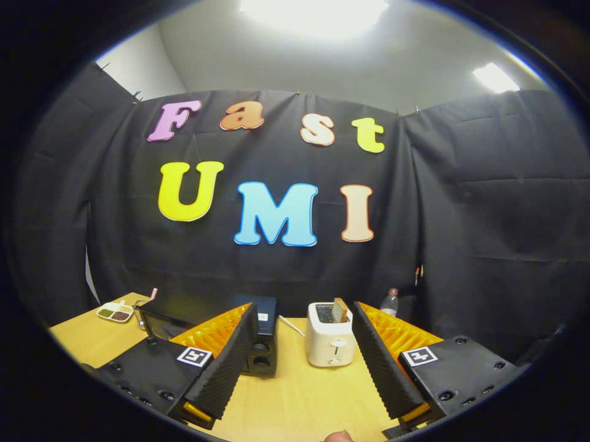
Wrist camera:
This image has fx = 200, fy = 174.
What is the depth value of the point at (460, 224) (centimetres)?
about 71.6 cm

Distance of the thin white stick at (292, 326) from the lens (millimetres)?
about 612 mm

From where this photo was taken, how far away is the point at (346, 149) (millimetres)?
about 1048 mm

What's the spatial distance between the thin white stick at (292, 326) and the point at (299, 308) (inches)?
about 10.6 in

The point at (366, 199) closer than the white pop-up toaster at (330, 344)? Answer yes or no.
no

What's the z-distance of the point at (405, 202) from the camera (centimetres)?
about 98.4 cm

